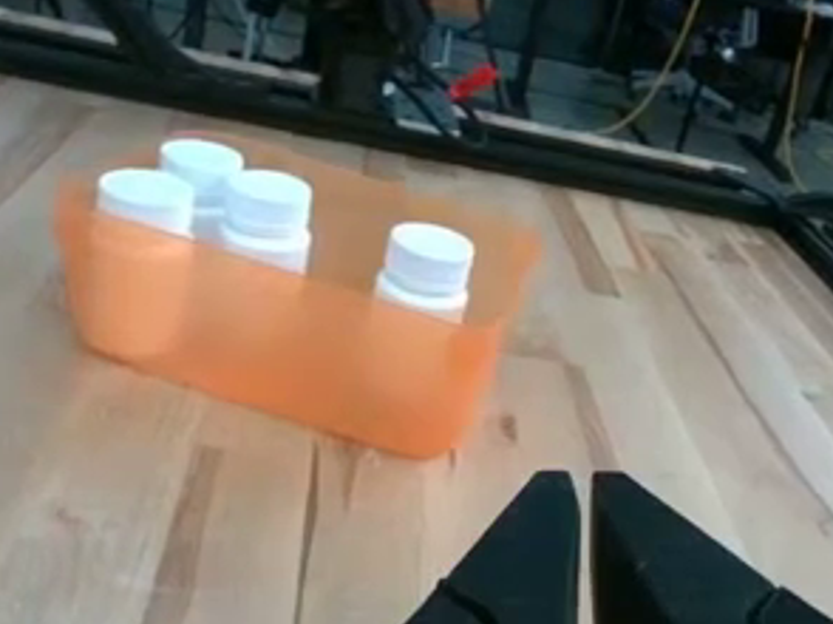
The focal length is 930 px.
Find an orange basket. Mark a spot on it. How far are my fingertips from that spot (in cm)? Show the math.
Where the fingertips would meet: pixel (598, 520), depth ~ 10.9 cm
Orange basket: pixel (276, 338), depth ~ 36.3 cm
Ahead = object depth - fingertip depth = 36.3 - 10.9 = 25.4 cm
Right of the fingertips ~ -10.2 cm
Down from the fingertips ~ -2.8 cm
Distance = sqrt(ahead**2 + right**2 + down**2) = sqrt(25.4**2 + (-10.2)**2 + (-2.8)**2) = 27.5 cm
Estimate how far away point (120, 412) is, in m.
0.354
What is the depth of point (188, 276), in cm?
35.7
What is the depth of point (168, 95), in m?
0.674
